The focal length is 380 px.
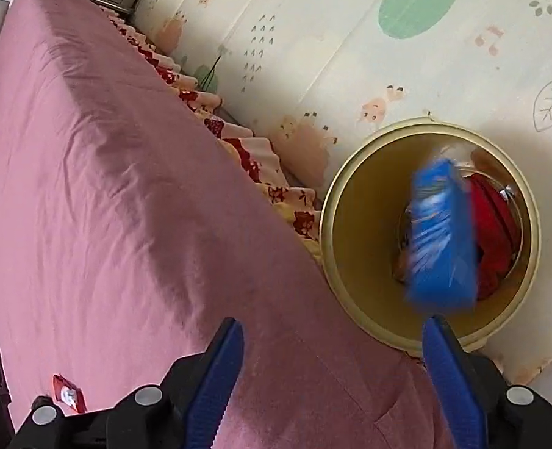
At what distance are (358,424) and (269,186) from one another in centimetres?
43.7

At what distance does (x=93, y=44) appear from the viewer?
2.424 ft

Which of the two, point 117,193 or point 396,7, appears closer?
point 117,193

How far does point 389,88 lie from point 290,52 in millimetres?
289

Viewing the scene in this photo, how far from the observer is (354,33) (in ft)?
2.508

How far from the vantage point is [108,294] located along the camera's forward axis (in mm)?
386

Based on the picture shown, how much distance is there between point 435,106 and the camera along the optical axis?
2.172 feet

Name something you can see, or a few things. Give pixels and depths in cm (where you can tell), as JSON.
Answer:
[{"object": "pink bed", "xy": [121, 185], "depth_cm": 41.9}, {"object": "round yellow trash bin", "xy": [353, 185], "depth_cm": 50.2}, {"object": "blue nasal-spray box", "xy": [441, 240]}, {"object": "small red wrapper", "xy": [66, 393], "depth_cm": 46.8}]

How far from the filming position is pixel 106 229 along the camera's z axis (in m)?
0.400

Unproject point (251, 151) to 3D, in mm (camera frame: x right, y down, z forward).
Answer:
(-49, -139, 714)

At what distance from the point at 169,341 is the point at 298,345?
0.119 meters

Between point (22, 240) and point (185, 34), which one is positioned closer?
point (22, 240)

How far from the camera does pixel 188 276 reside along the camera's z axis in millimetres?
355

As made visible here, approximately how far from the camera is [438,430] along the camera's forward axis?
316 mm

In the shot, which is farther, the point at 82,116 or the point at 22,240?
the point at 22,240

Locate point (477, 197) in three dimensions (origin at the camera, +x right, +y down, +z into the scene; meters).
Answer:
(0.349, -0.049, 0.588)

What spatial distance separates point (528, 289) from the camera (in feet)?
1.123

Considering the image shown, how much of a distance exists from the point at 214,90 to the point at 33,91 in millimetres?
515
